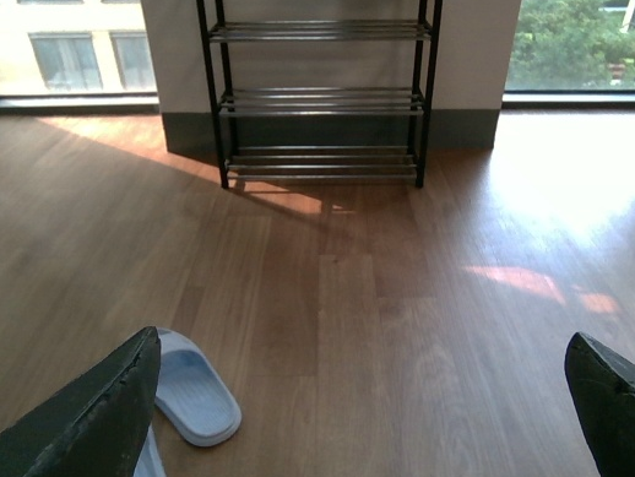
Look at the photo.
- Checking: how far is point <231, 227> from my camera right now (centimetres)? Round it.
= 108
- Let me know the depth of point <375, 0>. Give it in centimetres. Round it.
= 118
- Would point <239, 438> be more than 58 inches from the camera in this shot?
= Nope.
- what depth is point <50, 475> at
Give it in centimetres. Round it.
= 7
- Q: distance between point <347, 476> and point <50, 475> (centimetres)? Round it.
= 60
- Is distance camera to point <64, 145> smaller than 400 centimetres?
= Yep.
